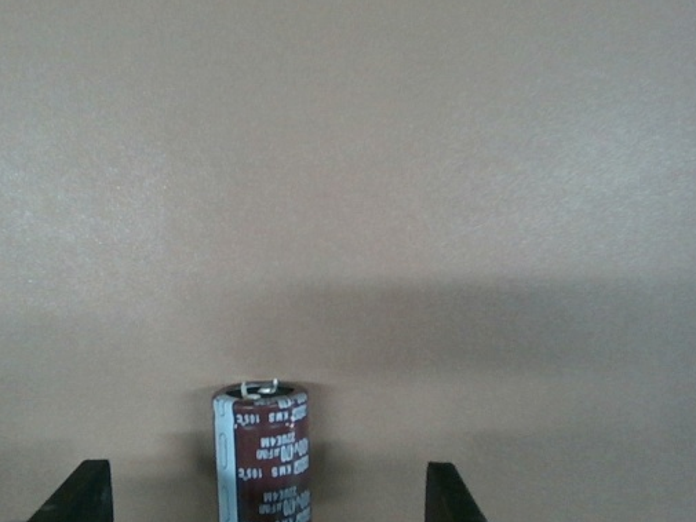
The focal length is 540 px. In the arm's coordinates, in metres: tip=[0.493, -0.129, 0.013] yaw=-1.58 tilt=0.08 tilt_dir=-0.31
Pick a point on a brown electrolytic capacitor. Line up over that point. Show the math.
Brown electrolytic capacitor: pixel (266, 470)
Spot straight below the gripper: (268, 491)
Offset right in the image ≈ 0.000 m
Offset up in the image ≈ 0.009 m
Image right, in the arm's axes = (cos(yaw), sin(yaw)) = (cos(-1.58), sin(-1.58)) = (-0.009, -1.000)
Image up, in the arm's axes = (-sin(yaw), cos(yaw)) = (1.000, -0.009)
Move = offset right × image right + offset up × image up = 0.000 × (-0.009, -1.000) + 0.009 × (1.000, -0.009) = (0.009, 0.000) m
New position = tip + move = (0.493, -0.129) + (0.009, 0.000) = (0.502, -0.129) m
Distance to move = √(0.009² + 0.000²) = 0.009 m
Lined up already (within 0.02 m)? 0.009 < 0.02, so yes
